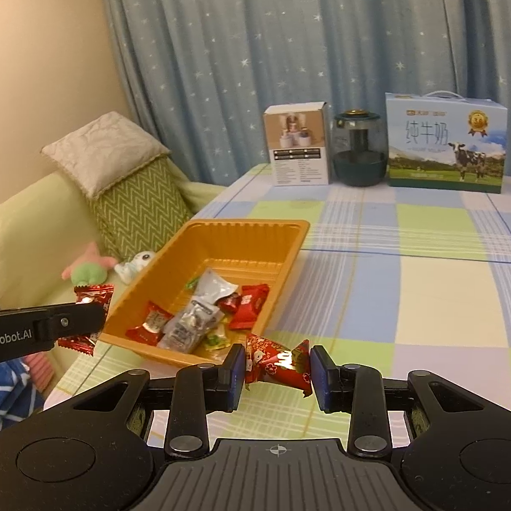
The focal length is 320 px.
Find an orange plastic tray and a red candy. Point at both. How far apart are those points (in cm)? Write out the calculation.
Orange plastic tray: at (244, 250), depth ≈ 51.0 cm
Red candy: at (253, 296), depth ≈ 40.1 cm
Offset in the image plane ≈ 7.1 cm
Depth offset = 51.0 - 40.1 = 10.9 cm
Total distance = √(offset in the image plane² + depth offset²) = √(7.1² + 10.9²) = 13.0 cm
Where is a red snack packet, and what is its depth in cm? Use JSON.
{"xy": [101, 292], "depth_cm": 19.8}
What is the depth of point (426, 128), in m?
0.56
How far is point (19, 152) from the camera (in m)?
0.97
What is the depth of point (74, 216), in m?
1.11
